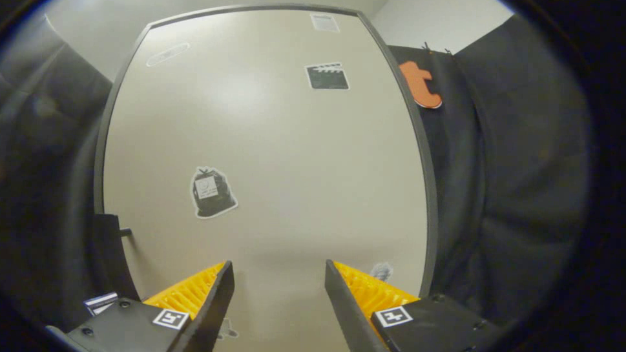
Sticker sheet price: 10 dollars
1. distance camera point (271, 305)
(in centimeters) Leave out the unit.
14.4
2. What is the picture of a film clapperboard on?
The pale, dark-edged panel
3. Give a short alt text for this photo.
Robot gripper facing a pale panel with stickers
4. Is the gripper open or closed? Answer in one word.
Open
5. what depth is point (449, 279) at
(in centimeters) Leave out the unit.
63.5
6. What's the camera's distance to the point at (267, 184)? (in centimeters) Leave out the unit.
16.1
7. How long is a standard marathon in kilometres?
A standard marathon is about 42.2 kilometres long.
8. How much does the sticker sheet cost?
The sticker sheet costs 10 dollars.
